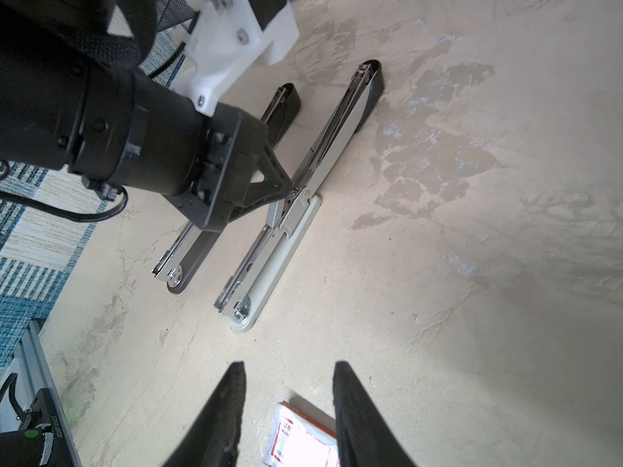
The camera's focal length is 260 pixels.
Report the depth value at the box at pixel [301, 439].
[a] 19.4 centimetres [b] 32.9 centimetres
[a] 19.4 centimetres
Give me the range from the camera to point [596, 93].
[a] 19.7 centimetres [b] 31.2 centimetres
[a] 19.7 centimetres
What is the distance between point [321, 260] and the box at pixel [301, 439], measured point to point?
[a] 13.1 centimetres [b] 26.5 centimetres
[a] 13.1 centimetres
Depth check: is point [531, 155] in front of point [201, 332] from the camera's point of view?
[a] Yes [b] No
[a] Yes
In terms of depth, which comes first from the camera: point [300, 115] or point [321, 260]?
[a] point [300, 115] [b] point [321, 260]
[b] point [321, 260]
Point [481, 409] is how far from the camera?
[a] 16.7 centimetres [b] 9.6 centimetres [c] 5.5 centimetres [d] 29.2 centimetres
[a] 16.7 centimetres
